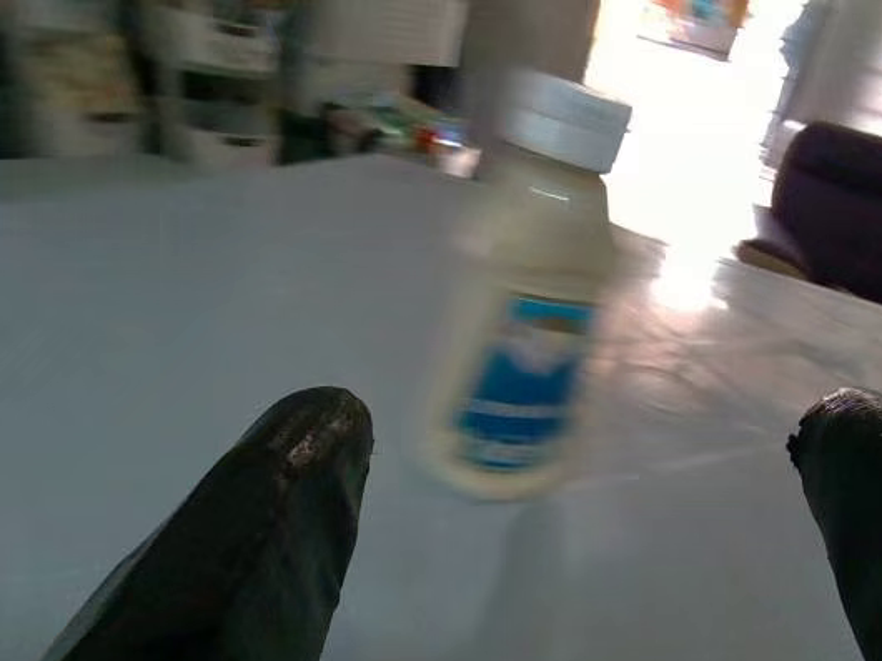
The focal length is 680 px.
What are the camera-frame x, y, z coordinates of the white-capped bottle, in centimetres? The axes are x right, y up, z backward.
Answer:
(-1.0, -0.3, -22.4)
